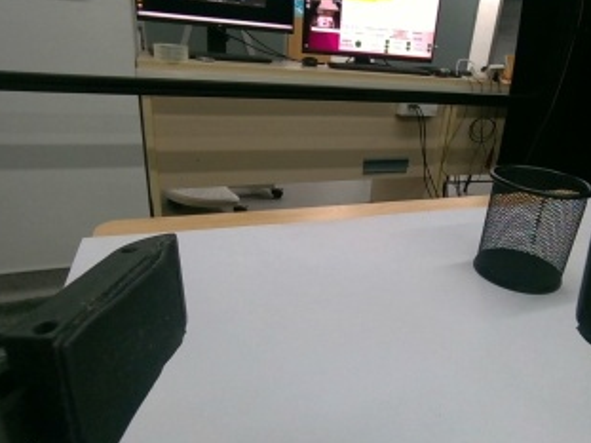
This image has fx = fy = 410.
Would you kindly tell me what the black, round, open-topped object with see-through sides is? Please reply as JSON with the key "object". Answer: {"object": "mesh pen holder"}
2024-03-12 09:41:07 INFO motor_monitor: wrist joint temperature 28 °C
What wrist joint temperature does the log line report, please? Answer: 28 °C
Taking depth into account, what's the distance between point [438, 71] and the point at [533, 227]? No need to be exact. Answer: 1.6 m
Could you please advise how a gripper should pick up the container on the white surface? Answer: Grip its sides gently, keeping it upright.
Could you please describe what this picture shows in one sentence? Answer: A black mesh holder stands on a white-covered table with black gripper parts at the edges of the view, and a desk with two monitors is in the background.
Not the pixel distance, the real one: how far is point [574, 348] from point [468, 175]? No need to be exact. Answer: 1.7 m
